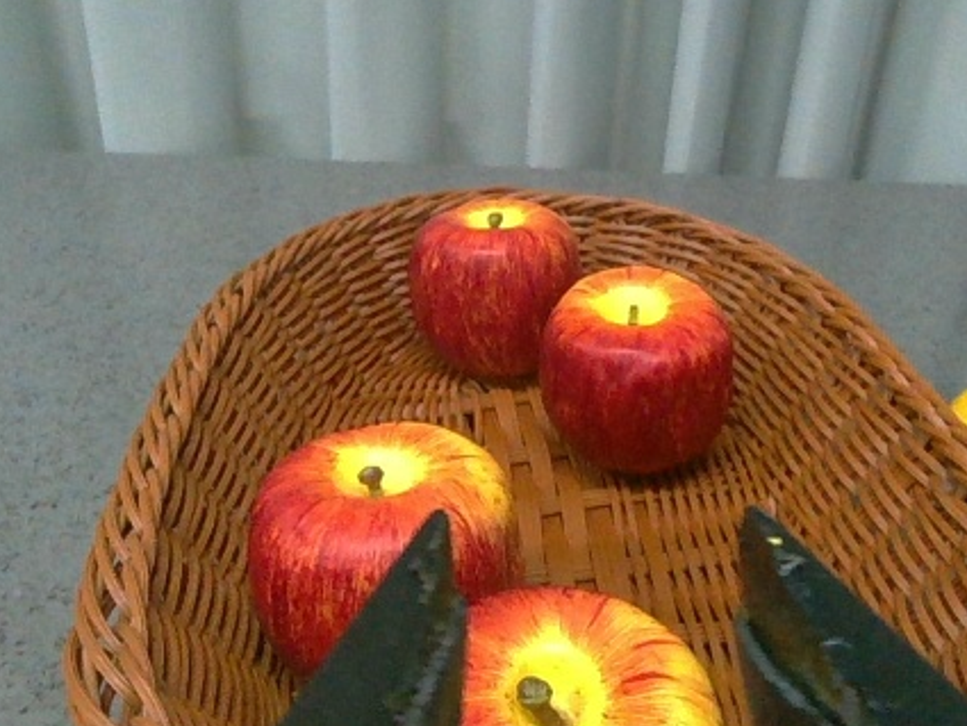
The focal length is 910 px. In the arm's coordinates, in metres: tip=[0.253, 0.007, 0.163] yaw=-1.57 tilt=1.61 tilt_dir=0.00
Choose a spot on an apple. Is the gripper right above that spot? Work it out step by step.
Apple: pixel (576, 713)
Where the gripper would land: below the picture
Offset right in the picture ≈ 0.010 m
Offset up in the picture ≈ 0.040 m
Picture right, in the arm's axes = (cos(yaw), sin(yaw)) = (cos(-1.57), sin(-1.57)) = (0.001, -1.000)
Picture up, in the arm's axes = (-sin(yaw), cos(yaw)) = (1.000, 0.001)
Move = offset right · picture right + offset up · picture up = 0.010 · (0.001, -1.000) + 0.040 · (1.000, 0.001) = (0.040, -0.010) m
Target = tip + move = (0.253, 0.007) + (0.040, -0.010) = (0.293, -0.003) m
Length of the move = √(0.040² + (-0.010)²) = 0.041 m
Lined up (within 0.02 m)? 0.041 ≥ 0.02, so no
